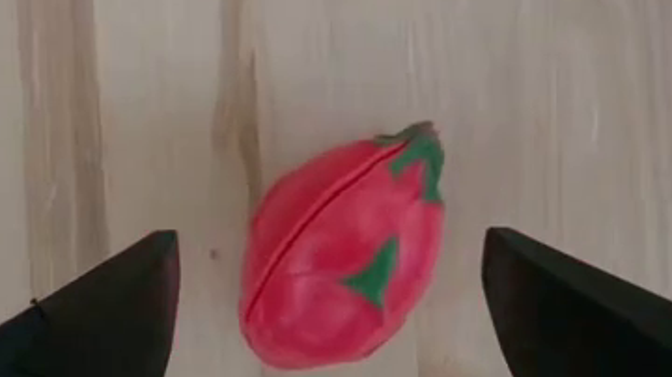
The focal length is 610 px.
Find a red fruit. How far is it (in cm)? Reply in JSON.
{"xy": [340, 256], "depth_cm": 14.1}
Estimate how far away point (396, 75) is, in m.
0.18
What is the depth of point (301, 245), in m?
0.14
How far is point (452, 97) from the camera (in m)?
0.18
